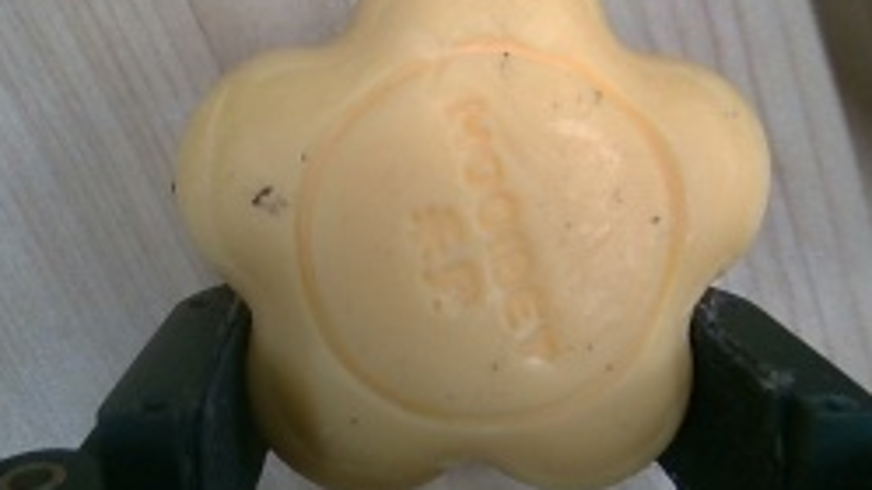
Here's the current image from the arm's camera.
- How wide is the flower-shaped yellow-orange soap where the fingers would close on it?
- 5.3 cm
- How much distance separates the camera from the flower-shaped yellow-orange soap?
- 6.4 cm
